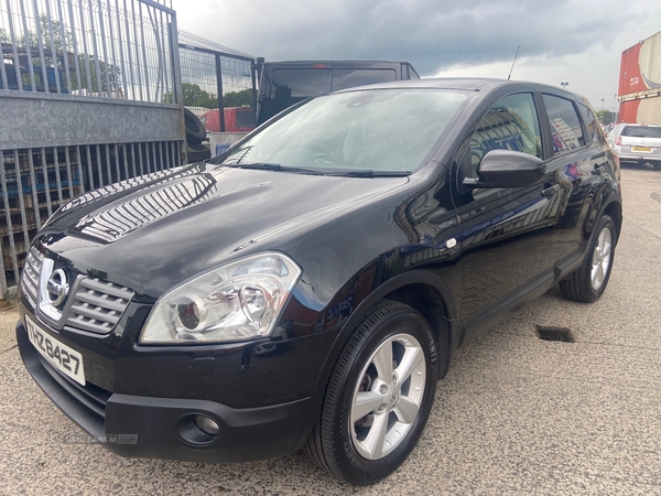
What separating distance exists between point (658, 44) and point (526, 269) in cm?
2685

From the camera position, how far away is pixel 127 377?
5.65 feet

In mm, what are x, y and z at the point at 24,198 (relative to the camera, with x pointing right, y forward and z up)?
(-2411, 4223, 387)

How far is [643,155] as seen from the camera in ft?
54.6

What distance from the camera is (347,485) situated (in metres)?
2.12

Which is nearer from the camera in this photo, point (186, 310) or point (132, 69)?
point (186, 310)

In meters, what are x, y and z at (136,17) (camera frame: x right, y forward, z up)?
(-1.88, 5.18, 2.23)

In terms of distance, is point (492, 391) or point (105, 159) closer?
point (492, 391)

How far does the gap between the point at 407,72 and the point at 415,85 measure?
414cm

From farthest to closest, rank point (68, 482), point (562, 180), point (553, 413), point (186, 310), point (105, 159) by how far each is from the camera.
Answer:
point (105, 159) > point (562, 180) > point (553, 413) > point (68, 482) > point (186, 310)

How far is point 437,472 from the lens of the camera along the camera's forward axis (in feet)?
7.27

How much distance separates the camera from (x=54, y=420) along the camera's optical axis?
256 cm

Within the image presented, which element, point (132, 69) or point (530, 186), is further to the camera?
point (132, 69)

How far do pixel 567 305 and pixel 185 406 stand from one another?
3.42m

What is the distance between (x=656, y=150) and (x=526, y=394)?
1671 cm

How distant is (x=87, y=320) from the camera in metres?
1.81

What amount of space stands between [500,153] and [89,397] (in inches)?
78.5

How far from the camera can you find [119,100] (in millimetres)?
5008

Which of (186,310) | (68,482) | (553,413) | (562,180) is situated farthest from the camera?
(562,180)

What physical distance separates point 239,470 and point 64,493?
67cm

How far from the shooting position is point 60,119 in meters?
4.36

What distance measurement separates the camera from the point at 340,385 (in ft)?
6.03

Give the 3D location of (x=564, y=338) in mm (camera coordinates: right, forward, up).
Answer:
(1571, 3594, -610)
